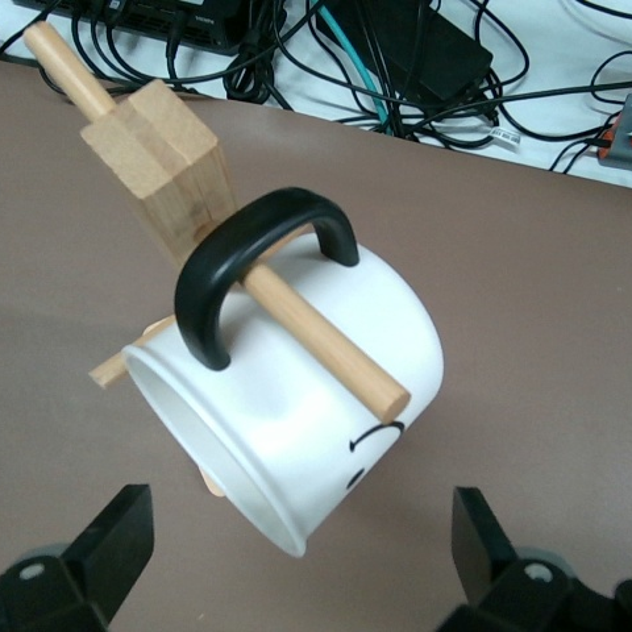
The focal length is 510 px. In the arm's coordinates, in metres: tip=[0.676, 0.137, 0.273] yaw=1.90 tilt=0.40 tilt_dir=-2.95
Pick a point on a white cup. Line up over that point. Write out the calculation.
White cup: at (270, 424)
Spot straight below the gripper: (302, 514)
Offset right in the image ≈ -0.008 m
Offset up in the image ≈ 0.026 m
Image right, in the arm's axes = (cos(yaw), sin(yaw)) = (cos(1.90), sin(1.90)) = (-0.323, 0.946)
Image up, in the arm's axes = (-sin(yaw), cos(yaw)) = (-0.946, -0.323)
Move = offset right * image right + offset up * image up = -0.008 * (-0.323, 0.946) + 0.026 * (-0.946, -0.323) = (-0.022, -0.016) m
New position = tip + move = (0.676, 0.137) + (-0.022, -0.016) = (0.654, 0.121) m
Length of the move = sqrt((-0.022)^2 + (-0.016)^2) = 0.027 m
Lined up before the move (within 0.02 m)? 0.027 >= 0.02, so no
